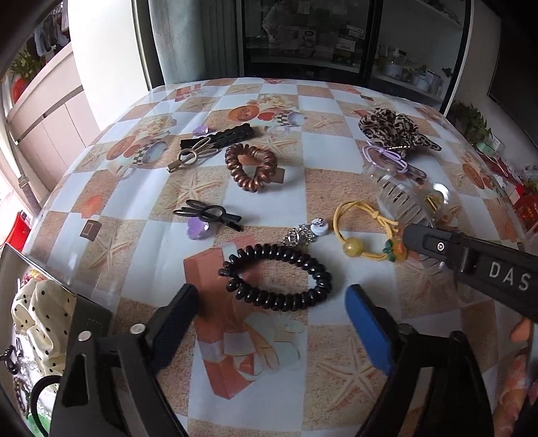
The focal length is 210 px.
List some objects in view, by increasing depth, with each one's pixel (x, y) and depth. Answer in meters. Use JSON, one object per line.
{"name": "black spiral hair tie", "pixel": [231, 269], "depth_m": 0.123}
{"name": "yellow beaded hair tie", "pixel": [394, 250], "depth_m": 0.125}
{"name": "silver charm", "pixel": [302, 235], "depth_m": 0.141}
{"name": "black hair clip", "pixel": [199, 209], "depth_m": 0.149}
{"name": "brown spiral hair tie", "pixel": [267, 169], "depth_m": 0.151}
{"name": "leopard print scrunchie", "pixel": [388, 130], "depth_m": 0.168}
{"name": "purple hair tie", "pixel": [393, 157], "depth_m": 0.189}

